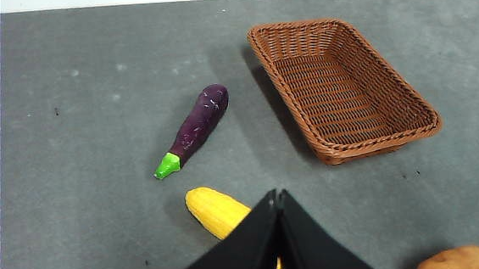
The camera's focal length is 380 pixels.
What's the distance to the yellow vegetable near (220, 212) from the camera position?
A: 40 centimetres
B: 83 centimetres
C: 58 centimetres
A
What does the eggplant near (193, 129) measure across?
A: 2 centimetres
B: 4 centimetres
B
Guess how far the potato near (459, 263) is from the lens.
A: 40 centimetres
B: 64 centimetres
A
Between the basket near (343, 89) and the eggplant near (193, 129), which is at greater depth?
A: the eggplant
B: the basket
B
